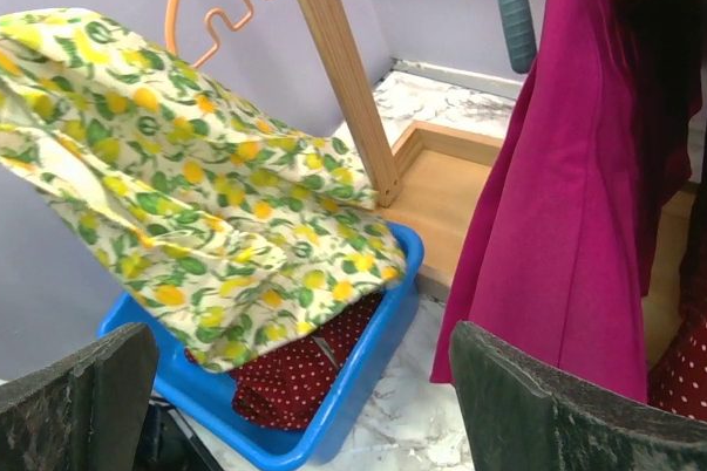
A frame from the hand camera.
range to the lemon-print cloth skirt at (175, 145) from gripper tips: 13.0 in.
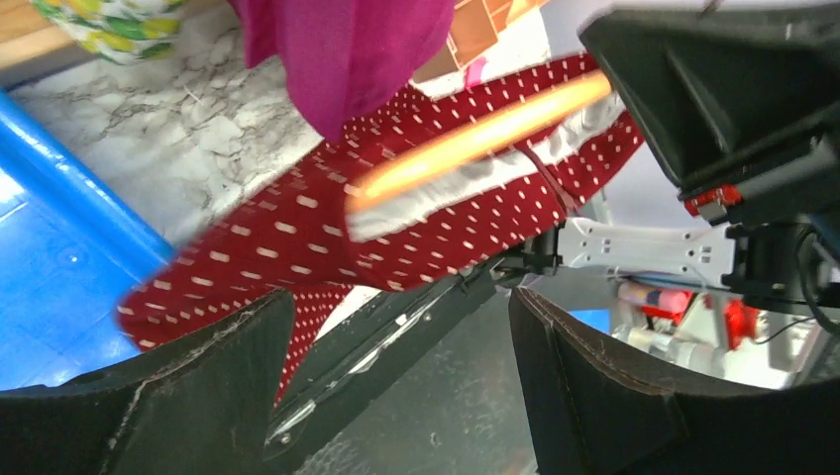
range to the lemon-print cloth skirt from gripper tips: 9.0 in.
